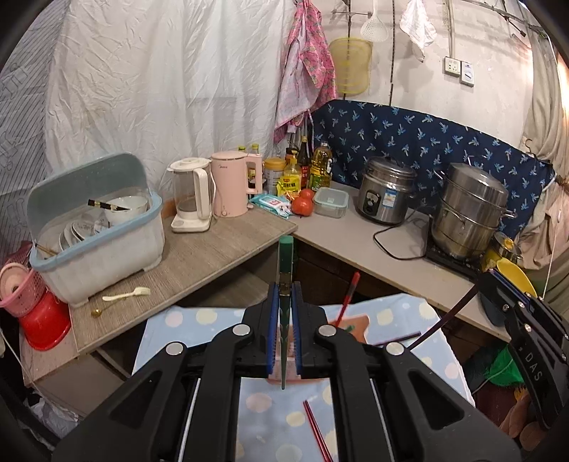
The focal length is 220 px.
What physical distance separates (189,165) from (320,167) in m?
0.638

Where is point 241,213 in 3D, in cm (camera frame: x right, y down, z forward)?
(-16.9, -6.6, 83.6)

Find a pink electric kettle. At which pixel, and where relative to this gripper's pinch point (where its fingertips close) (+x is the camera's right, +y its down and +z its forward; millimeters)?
(231, 188), offset (-191, -185, 632)

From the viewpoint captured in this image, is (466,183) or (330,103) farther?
(330,103)

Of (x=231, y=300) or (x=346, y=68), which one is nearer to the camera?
(x=231, y=300)

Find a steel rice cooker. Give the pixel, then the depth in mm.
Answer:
(386,190), 809 mm

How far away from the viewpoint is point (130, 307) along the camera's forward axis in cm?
41.0

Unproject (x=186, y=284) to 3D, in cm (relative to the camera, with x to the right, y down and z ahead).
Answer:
(-25.0, 13.8, 50.6)

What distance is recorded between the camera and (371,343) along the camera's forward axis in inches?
17.36

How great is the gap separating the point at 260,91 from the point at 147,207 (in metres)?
0.737

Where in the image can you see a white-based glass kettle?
[190, 199]

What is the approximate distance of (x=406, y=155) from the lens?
947mm

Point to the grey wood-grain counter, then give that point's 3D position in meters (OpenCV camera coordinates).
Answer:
(199, 259), at (-0.245, 0.084, 0.593)

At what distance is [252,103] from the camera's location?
2.917 feet

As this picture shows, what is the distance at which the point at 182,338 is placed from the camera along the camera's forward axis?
0.414m

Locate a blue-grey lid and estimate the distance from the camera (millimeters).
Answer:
(118,173), 474 millimeters

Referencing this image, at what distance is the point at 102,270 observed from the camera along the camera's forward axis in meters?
0.386

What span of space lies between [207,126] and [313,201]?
552mm

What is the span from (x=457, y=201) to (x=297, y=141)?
0.895 meters

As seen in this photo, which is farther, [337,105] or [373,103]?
[337,105]

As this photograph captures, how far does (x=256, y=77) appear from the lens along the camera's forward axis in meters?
0.830

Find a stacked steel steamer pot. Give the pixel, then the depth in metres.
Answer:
(469, 213), 0.536 metres

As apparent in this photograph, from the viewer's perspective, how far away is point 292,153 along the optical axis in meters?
1.068
